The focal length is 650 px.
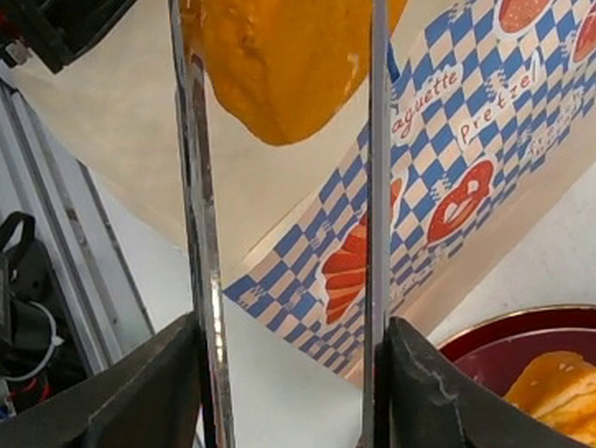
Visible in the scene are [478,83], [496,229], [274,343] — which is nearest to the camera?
[478,83]

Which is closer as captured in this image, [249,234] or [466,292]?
[249,234]

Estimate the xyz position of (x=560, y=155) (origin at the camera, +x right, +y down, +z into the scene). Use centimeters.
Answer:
(17.0, -4.4, 41.4)

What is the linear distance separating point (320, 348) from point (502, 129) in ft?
0.474

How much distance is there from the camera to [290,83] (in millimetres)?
143

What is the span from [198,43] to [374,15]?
0.039 m

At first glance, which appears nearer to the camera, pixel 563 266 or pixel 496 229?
pixel 496 229

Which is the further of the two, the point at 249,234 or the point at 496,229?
the point at 496,229

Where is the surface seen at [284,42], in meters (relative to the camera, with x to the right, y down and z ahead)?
(-0.003, -0.038, 0.137)

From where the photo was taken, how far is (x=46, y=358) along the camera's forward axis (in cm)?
52.0

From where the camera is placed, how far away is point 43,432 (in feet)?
0.261

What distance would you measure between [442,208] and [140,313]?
1.042 ft

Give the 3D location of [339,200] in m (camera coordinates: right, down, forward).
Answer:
(0.016, -0.009, 0.250)

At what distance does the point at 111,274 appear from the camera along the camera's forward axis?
0.572 meters

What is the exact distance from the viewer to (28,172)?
2.092 feet

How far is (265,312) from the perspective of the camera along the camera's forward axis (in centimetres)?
24.8

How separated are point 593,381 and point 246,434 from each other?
0.254 m

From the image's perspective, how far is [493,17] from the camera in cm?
27.2

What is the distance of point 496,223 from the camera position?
0.405m

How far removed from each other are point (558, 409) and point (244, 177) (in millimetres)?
212

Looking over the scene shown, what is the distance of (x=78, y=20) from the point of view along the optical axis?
0.261m

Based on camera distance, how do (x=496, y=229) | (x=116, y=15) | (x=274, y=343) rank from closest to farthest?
1. (x=116, y=15)
2. (x=496, y=229)
3. (x=274, y=343)

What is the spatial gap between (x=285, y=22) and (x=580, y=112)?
12.33 inches
